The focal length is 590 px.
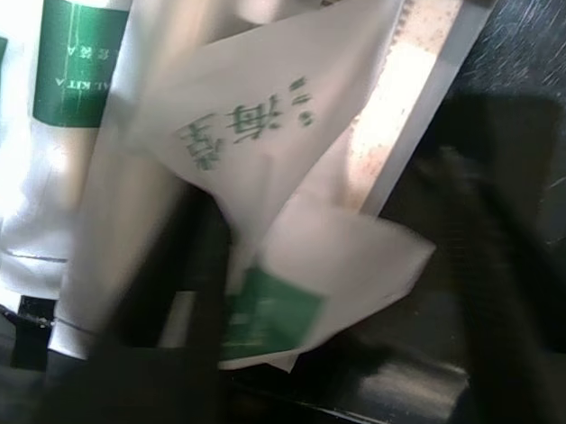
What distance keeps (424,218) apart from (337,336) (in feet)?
0.147

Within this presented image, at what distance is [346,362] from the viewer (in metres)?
0.178

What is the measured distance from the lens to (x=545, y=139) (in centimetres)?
13.7

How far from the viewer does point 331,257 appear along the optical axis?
14.3 centimetres

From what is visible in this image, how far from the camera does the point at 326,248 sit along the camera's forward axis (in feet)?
0.466

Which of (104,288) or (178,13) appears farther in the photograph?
(104,288)

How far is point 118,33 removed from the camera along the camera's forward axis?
12.5cm

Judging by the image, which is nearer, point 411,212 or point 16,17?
point 16,17

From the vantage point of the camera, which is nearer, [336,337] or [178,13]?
[178,13]

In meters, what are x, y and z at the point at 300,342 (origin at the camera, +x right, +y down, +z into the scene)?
(0.004, 0.033, 0.151)

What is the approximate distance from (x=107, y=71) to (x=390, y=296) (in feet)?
0.288

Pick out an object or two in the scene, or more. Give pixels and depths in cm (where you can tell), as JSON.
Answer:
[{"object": "green label", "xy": [275, 312], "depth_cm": 14.5}, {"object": "comb pack", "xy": [399, 4]}]

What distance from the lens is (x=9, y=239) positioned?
0.157m

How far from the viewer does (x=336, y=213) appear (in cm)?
14.1

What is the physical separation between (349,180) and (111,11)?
0.219ft

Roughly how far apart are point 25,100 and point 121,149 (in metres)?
0.024

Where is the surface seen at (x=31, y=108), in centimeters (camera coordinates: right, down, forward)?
(-5.8, -2.4, 13.5)

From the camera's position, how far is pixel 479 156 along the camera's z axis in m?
0.141
